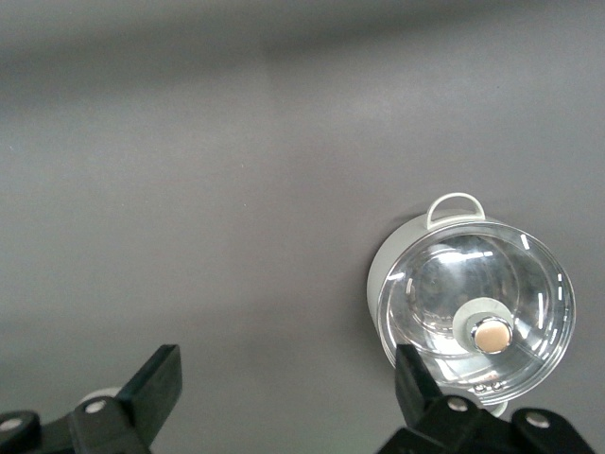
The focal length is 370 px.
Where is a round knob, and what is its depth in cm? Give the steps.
Location: (490, 333)
Edge pixels: (471, 335), (511, 335)
Size in pixels = 511 - 471 = 40 px
Physical size ≈ 4.2 cm
Distance = focal length × physical size / size in pixels = 370 × 4.2 / 40 = 38.9 cm
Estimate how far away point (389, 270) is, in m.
0.460
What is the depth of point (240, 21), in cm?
55.0
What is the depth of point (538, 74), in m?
0.531
